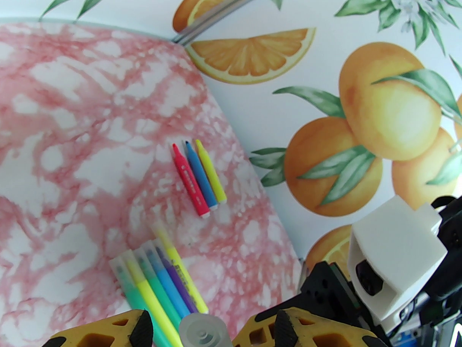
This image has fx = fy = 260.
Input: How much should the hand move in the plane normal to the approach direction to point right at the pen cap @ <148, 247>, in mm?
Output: 57mm left, 93mm down
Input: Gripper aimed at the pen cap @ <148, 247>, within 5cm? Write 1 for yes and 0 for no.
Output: 0
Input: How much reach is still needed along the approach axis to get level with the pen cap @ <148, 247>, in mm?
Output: approx. 160mm
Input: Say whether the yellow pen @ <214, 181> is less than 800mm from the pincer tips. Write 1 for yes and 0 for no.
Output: 1
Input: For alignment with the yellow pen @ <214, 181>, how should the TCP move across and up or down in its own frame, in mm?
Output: 24mm right, 94mm down
